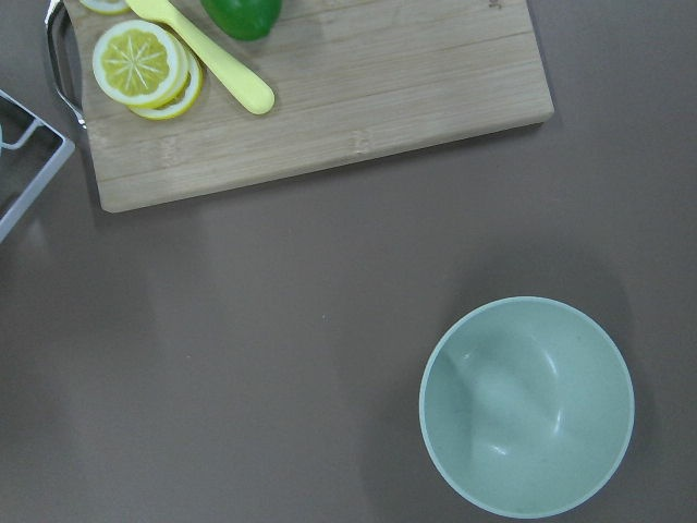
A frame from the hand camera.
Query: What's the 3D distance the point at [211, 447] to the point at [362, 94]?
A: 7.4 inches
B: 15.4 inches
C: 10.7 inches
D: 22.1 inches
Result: C
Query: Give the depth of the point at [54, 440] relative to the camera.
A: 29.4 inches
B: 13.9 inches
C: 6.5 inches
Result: B
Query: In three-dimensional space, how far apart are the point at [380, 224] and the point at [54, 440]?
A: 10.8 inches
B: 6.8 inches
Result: A
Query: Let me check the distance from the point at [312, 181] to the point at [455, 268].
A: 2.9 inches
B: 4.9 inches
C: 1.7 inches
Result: B
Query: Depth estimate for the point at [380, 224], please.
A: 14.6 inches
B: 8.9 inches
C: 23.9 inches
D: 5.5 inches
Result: A
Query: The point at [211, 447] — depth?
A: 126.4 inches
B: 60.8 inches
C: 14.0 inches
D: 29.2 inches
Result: C
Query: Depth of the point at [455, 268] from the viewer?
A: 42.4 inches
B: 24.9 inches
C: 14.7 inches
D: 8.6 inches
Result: C
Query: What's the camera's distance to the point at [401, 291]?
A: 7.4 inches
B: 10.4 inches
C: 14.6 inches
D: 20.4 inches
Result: C
